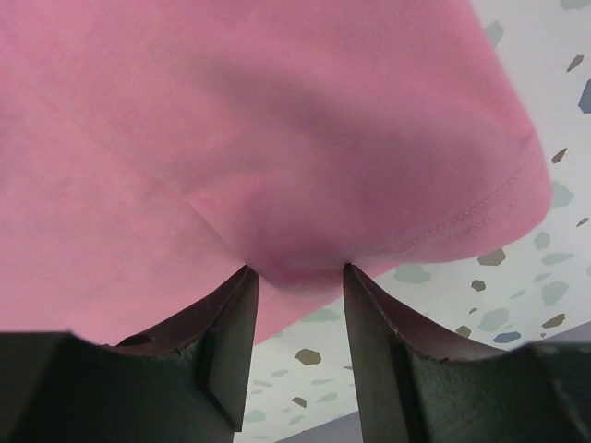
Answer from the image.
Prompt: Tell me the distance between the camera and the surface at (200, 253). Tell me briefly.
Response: Roughly 15 cm from the viewpoint.

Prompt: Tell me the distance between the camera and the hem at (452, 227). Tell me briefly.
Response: Roughly 13 cm from the viewpoint.

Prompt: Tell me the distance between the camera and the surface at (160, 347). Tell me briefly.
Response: Roughly 7 cm from the viewpoint.

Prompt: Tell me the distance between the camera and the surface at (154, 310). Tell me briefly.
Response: Roughly 18 cm from the viewpoint.

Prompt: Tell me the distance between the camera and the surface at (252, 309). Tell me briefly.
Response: Roughly 13 cm from the viewpoint.

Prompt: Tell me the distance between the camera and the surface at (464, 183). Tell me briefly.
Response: Roughly 12 cm from the viewpoint.

